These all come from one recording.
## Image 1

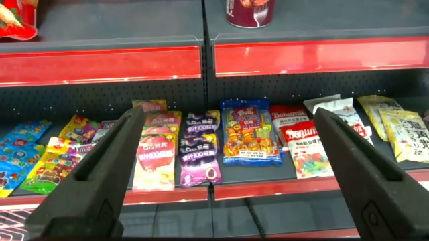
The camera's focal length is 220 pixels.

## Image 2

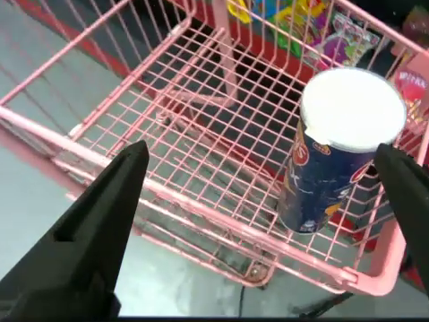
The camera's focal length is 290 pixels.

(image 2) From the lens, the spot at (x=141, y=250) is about 0.936 metres away.
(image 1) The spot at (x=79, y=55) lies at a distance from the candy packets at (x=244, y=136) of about 0.468 metres.
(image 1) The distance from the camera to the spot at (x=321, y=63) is 0.279 metres.
